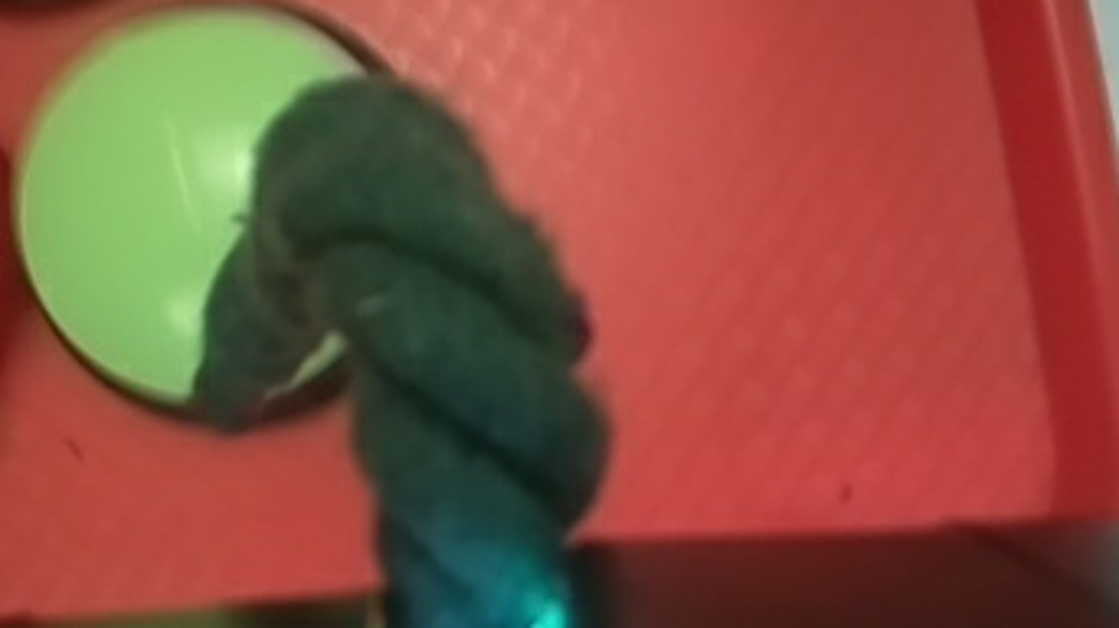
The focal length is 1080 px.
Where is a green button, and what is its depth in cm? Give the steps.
Location: (145, 135)
Endpoints: (70, 338), (245, 4)
Span in pixels = √((245 − 70)² + (338 − 4)²) = 377 px
True span ≈ 6.8 cm
Depth = focal length × true span / span in pixels = 1080 × 6.8 / 377 = 19.5 cm
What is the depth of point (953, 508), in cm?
23.7
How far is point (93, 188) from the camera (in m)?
0.191
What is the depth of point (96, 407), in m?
0.228
